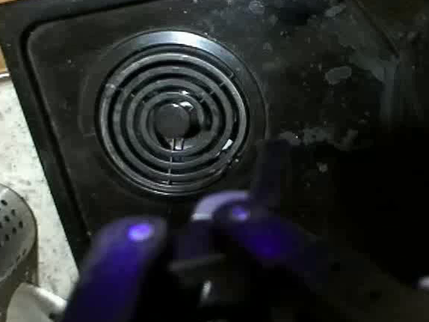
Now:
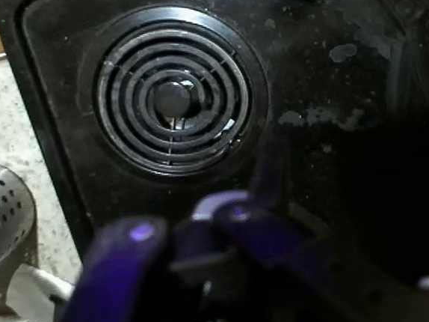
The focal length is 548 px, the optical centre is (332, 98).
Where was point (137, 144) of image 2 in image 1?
[137, 164]
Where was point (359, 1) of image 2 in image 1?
[353, 25]
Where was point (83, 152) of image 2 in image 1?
[84, 172]
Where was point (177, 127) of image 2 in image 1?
[177, 148]
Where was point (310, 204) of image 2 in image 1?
[306, 222]
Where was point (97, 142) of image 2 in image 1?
[98, 162]
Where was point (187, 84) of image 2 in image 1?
[187, 105]
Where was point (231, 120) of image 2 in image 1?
[229, 140]
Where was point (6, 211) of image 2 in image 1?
[8, 230]
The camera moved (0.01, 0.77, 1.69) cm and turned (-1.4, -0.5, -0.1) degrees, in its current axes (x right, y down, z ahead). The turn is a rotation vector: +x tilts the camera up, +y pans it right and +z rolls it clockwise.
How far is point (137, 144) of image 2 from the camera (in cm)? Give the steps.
In image 1: (137, 164)
Lens distortion: small
Without the rotation = (137, 164) rotated by (1.4, 0.5, 0.1) degrees = (143, 150)
Shift in x = 143 - 137 = 6 px, too small to triangulate
Depth: about 55.2 cm
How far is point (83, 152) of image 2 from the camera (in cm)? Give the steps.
In image 1: (84, 172)
Lens distortion: small
Without the rotation = (84, 172) rotated by (1.4, 0.5, 0.1) degrees = (90, 158)
Shift in x = 90 - 83 = 7 px, too small to triangulate
Depth: about 55.4 cm
